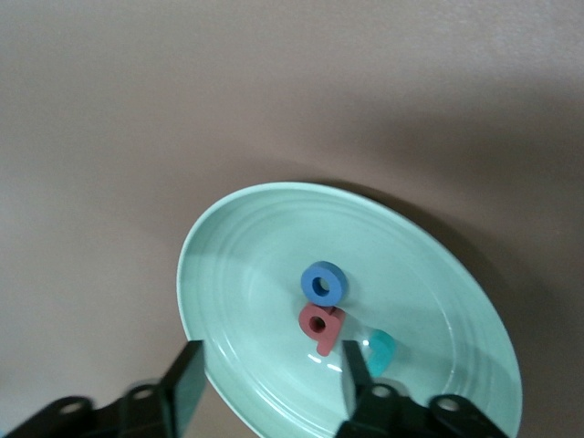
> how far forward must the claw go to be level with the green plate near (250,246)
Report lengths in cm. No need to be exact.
5
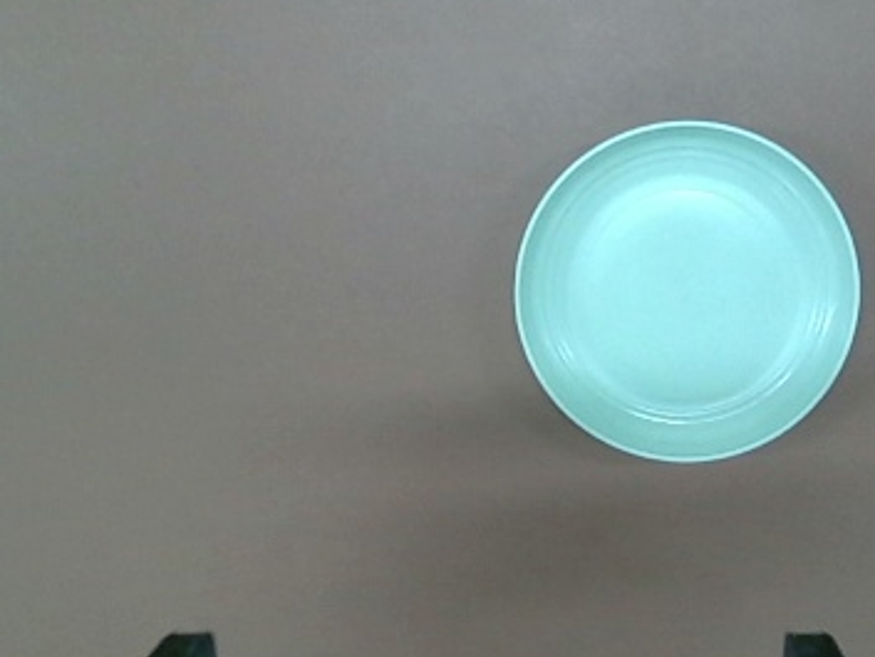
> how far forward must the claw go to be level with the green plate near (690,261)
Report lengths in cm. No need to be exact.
41
